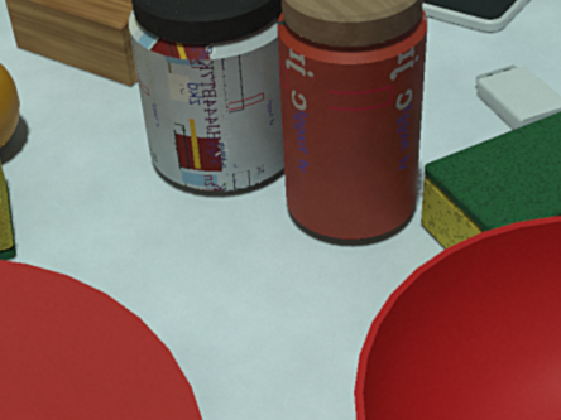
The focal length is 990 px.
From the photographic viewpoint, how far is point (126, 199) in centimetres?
50.6

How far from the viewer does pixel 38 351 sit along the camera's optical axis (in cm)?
41.9

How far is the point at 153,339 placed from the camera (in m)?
0.41

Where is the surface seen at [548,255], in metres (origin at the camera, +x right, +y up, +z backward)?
(0.106, -0.018, -0.402)

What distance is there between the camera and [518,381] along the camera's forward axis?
15.72 inches

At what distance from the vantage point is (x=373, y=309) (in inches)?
17.44

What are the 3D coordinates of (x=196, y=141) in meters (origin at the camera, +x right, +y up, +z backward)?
(-0.041, 0.033, -0.480)

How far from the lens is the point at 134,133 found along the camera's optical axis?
548 mm

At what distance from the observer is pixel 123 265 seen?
470 mm

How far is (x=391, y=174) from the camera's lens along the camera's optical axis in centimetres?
44.8

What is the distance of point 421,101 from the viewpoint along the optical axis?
442 millimetres
